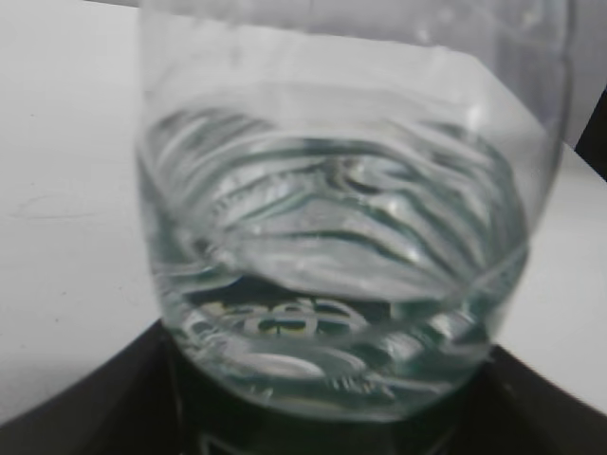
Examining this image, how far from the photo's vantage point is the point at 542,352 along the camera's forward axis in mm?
163

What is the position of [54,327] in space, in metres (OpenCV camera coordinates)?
(-0.077, 0.036, 0.145)

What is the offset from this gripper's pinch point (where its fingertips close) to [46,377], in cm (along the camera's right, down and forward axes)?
(-7.3, 1.4, 1.0)

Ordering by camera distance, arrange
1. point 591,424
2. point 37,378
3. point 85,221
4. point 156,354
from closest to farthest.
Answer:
point 591,424, point 156,354, point 37,378, point 85,221

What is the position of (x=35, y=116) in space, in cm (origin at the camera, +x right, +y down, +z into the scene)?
(-14.6, -5.2, 25.7)

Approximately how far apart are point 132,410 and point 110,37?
0.381 metres

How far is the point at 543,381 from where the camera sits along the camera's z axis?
0.084m

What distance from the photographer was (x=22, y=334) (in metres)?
0.141

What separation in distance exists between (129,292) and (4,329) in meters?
0.037

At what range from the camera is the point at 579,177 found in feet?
0.929

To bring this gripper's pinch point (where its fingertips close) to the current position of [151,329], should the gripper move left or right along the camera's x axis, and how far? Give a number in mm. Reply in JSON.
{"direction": "left", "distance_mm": 35}

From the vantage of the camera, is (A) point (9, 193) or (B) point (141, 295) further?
(A) point (9, 193)

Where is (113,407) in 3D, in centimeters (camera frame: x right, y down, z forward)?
(-2.9, 3.0, 7.3)

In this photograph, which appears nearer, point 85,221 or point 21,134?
point 85,221

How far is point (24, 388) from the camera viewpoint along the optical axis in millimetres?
127

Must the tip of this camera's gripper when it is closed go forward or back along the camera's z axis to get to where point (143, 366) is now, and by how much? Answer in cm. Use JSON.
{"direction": "back", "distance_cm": 3.5}

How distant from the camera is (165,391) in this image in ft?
0.301

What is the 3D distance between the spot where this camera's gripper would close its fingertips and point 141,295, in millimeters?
70

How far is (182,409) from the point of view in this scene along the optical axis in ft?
0.336

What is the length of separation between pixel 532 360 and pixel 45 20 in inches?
17.37

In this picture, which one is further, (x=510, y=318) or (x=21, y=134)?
(x=21, y=134)

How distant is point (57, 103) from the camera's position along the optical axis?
0.273 m

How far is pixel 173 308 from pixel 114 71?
230 mm

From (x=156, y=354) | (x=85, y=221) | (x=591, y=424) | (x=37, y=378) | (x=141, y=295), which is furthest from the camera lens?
(x=85, y=221)

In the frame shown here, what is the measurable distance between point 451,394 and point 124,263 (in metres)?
0.123

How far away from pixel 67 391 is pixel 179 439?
0.108 ft

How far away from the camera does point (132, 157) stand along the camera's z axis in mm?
236
